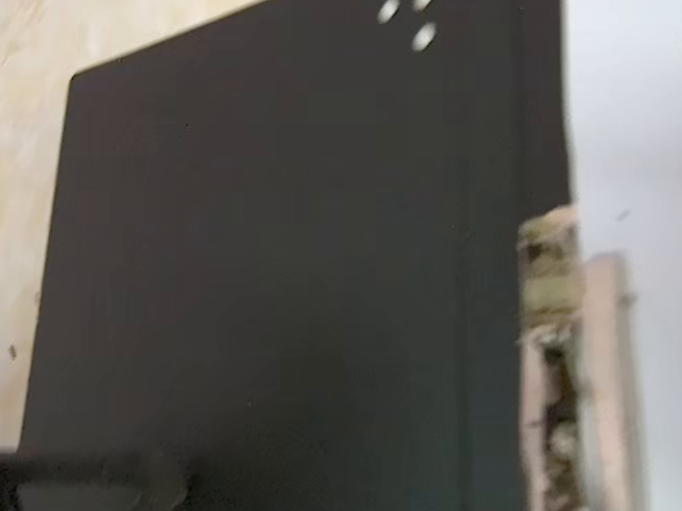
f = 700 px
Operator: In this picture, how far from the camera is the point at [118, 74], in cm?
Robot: approximately 34.7cm
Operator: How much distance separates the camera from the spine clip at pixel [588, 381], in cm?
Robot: approximately 18.3cm
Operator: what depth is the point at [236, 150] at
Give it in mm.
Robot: approximately 281mm
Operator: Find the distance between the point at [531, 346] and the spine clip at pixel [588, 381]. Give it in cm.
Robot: approximately 1.7cm
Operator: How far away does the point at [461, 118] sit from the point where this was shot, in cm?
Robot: approximately 22.0cm
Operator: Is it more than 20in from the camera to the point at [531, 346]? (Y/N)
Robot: N
